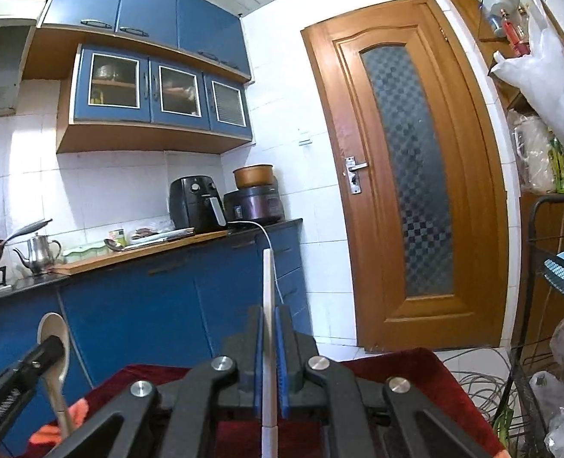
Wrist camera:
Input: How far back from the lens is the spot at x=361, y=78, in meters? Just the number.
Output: 1.129
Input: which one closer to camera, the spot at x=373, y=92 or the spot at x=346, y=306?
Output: spot at x=373, y=92
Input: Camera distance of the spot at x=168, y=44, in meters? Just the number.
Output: 0.962
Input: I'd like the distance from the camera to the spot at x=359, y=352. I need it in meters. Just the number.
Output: 1.336
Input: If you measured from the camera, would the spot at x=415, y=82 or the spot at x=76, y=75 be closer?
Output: spot at x=76, y=75
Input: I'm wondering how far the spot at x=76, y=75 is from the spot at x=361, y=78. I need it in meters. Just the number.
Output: 1.290
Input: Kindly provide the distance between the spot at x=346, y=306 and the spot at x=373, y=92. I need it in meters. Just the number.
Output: 1.151
